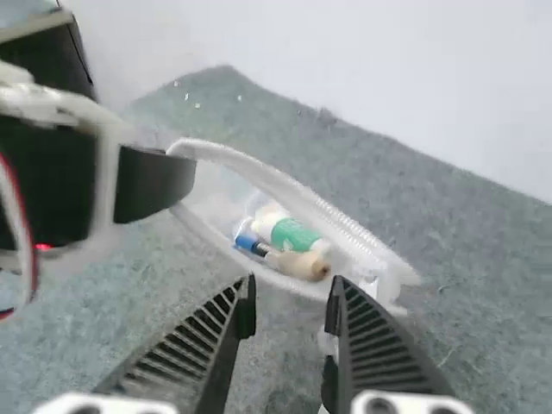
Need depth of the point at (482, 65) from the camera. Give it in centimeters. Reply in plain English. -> Roughly 40.4cm from the viewpoint.
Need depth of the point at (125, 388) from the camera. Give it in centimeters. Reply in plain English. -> Roughly 7.7cm from the viewpoint.
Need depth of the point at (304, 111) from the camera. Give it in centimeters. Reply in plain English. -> Roughly 54.3cm from the viewpoint.
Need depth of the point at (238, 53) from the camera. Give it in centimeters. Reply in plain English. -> Roughly 67.0cm from the viewpoint.
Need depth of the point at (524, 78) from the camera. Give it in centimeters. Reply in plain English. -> Roughly 38.3cm from the viewpoint.
